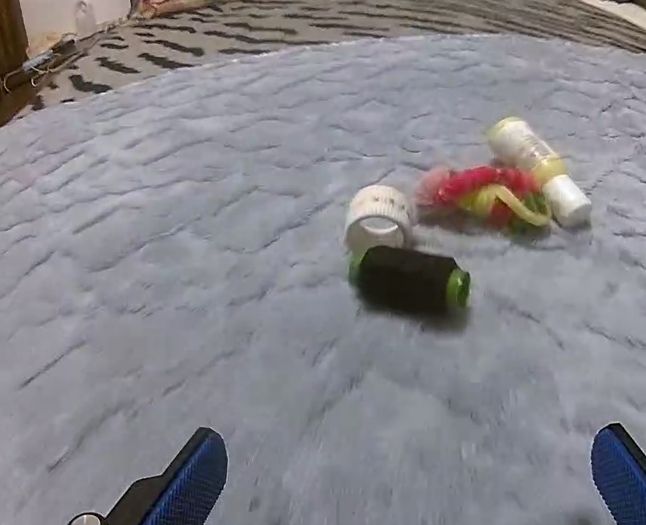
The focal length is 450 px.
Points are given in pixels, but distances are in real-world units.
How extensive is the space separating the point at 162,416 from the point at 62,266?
0.148 meters

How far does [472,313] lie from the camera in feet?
0.633

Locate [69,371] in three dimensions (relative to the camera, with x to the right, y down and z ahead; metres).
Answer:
(-0.128, 0.049, 0.194)

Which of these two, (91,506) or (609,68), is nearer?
(91,506)

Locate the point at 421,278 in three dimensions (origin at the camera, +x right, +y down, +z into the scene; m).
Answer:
(0.041, 0.006, 0.182)

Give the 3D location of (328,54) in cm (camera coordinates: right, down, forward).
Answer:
(-0.2, -25.8, 52.1)

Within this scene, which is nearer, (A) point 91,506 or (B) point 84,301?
(A) point 91,506

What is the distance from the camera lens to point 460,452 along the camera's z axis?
14.5 centimetres

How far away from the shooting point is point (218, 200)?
289 millimetres

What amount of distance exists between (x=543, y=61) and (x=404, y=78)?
0.193 meters

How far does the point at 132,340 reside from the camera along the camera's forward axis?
0.205m

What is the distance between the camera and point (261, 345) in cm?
19.5

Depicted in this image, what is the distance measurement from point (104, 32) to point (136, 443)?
173.5 centimetres

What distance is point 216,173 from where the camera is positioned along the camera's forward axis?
31.8cm

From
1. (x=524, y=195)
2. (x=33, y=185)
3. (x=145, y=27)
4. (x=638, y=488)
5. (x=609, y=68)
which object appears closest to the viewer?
(x=638, y=488)

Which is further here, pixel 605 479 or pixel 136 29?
pixel 136 29

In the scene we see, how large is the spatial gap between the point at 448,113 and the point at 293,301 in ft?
0.753

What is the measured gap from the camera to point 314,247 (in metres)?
0.242

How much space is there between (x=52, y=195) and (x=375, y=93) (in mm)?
306

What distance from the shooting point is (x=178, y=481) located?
0.286 feet

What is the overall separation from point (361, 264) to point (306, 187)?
108 mm

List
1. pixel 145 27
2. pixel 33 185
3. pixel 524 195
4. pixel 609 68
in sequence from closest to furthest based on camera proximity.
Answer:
pixel 524 195 → pixel 33 185 → pixel 609 68 → pixel 145 27

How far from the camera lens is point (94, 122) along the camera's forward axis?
0.450 meters
